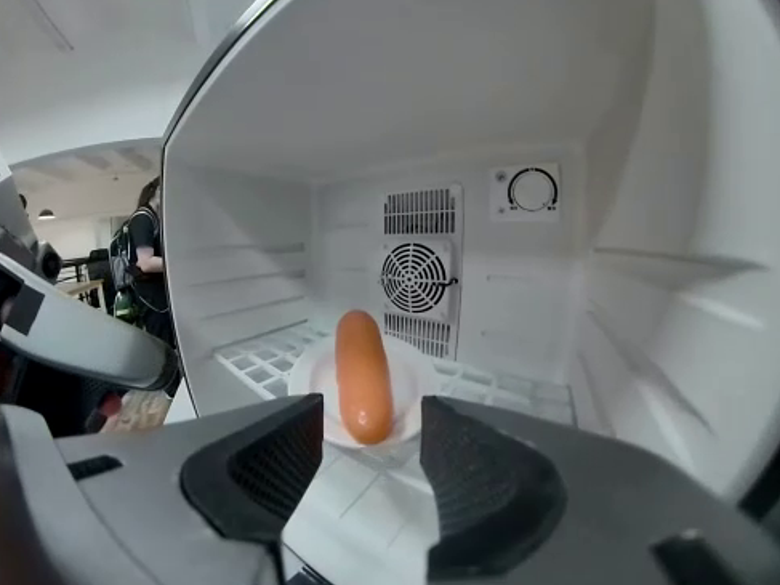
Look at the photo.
The real width of the fan grille located at (415,279) is roughly 8.0 centimeters.
